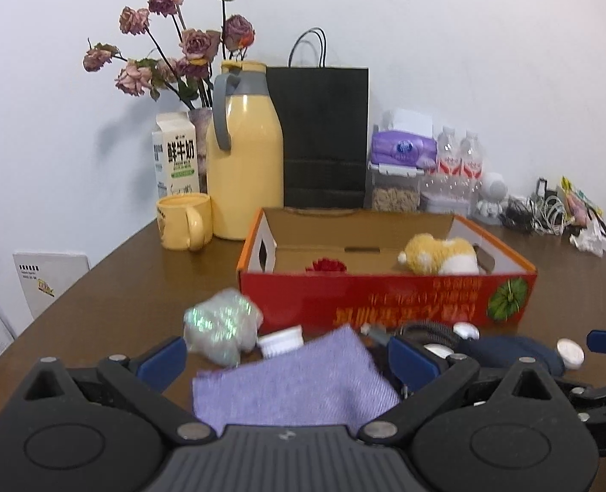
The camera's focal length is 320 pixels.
Question: Need depth of the box at (385, 303) from the camera. A rough figure will do. Say it as you would aloud.
Answer: twenty-nine centimetres

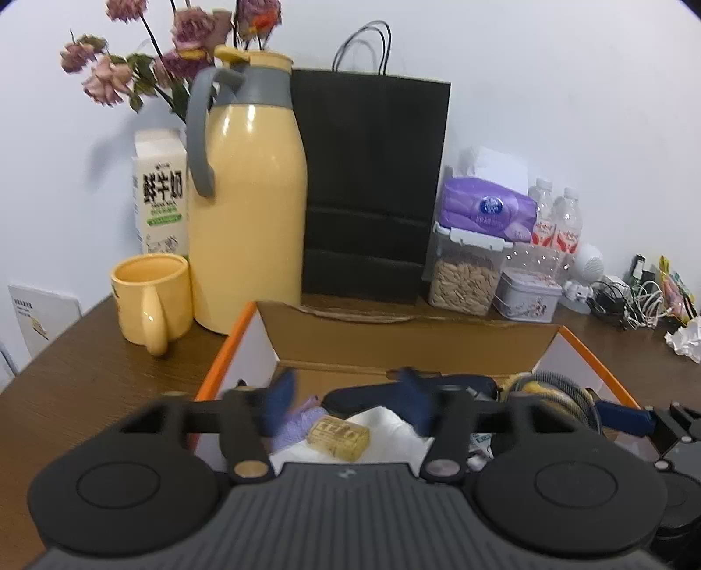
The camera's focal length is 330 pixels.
Question: Need depth of the white cloth at (386, 423) from the camera. A rough figure will do. Say it as you would aloud.
Answer: nineteen centimetres

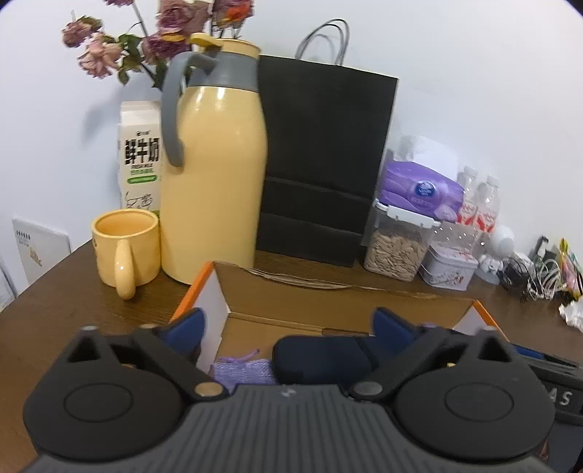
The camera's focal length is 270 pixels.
Question: Need depth of the table at (73, 290) from the camera. A rough figure will do. Say it as you would aloud.
Answer: twenty-seven centimetres

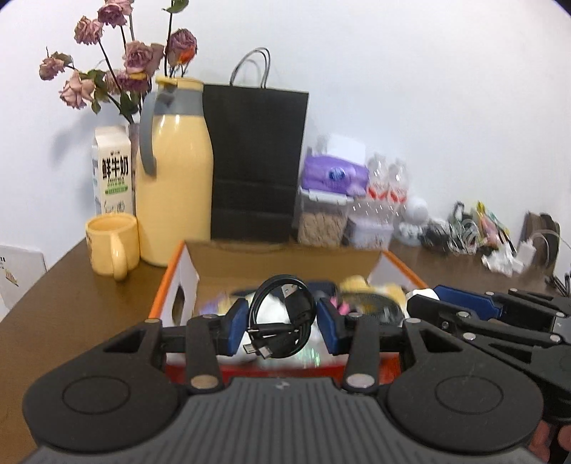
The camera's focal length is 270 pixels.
Question: Need depth of the orange box at (161, 296) from the camera. A rough figure will do. Say it as you would aloud.
Answer: twenty-four centimetres

